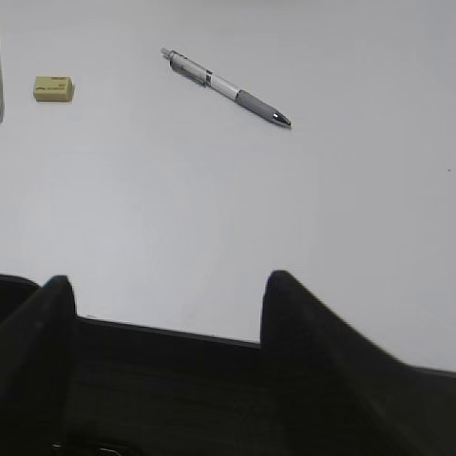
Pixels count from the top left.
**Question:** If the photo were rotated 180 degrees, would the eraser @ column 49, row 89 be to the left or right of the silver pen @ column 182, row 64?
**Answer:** right

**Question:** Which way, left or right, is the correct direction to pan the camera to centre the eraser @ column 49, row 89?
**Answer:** left

